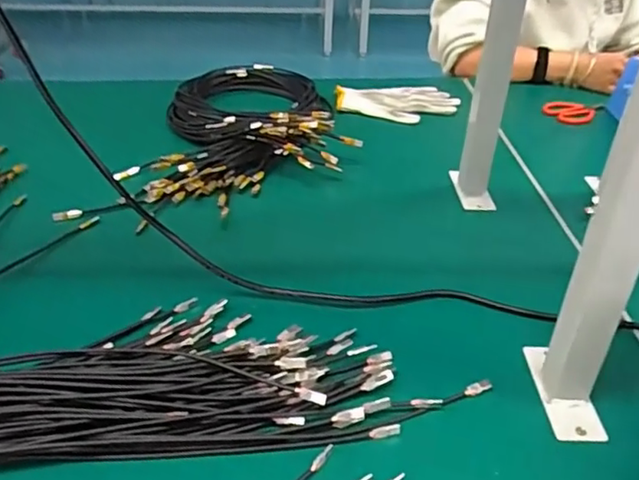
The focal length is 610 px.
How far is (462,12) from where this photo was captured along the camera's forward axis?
116.8 cm

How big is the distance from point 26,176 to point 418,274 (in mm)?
531

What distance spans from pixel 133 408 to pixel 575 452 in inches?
13.22

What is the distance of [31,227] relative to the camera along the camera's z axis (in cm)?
73.8

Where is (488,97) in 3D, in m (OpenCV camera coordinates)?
(0.195, -0.164, 0.700)

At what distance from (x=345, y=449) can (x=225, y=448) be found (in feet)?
0.31

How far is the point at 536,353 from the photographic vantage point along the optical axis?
0.53 metres

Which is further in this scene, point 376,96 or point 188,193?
point 376,96

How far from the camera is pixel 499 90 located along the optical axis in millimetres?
695

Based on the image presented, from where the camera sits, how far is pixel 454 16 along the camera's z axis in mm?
1178

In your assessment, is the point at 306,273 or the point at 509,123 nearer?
the point at 306,273

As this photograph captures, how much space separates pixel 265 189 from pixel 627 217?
47.6 centimetres

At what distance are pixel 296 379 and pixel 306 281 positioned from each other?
0.18 meters

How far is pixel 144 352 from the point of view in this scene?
1.734 ft

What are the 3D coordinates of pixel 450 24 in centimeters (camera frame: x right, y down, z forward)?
(25.4, -42.0, 118.0)

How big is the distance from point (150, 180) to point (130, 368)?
337 mm

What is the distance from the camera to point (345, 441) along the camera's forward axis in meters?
0.46

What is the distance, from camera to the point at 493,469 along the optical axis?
43.6 centimetres

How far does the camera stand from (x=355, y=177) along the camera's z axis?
790mm

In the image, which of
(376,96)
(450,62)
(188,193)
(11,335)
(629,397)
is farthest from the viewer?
(450,62)

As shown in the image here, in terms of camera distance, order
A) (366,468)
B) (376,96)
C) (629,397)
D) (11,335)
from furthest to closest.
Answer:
(376,96) → (11,335) → (629,397) → (366,468)

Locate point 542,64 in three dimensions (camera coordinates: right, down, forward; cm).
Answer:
(41.3, -32.4, 112.0)

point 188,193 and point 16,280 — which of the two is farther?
point 188,193
